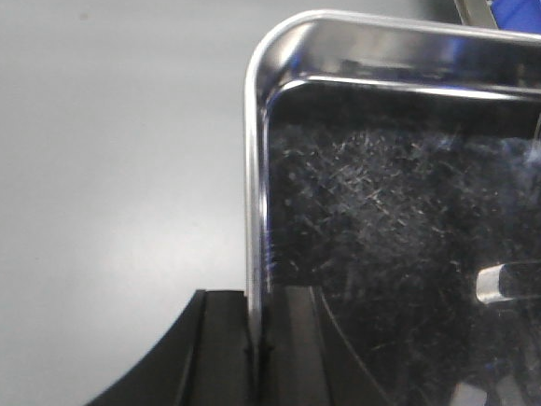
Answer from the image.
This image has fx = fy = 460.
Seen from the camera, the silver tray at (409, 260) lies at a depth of seventeen centimetres.
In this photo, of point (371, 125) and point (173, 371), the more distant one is point (371, 125).
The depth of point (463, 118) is twenty centimetres.
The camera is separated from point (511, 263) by nineteen centimetres.
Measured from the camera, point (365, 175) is eighteen centimetres away.
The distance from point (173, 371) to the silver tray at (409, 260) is twelve centimetres.
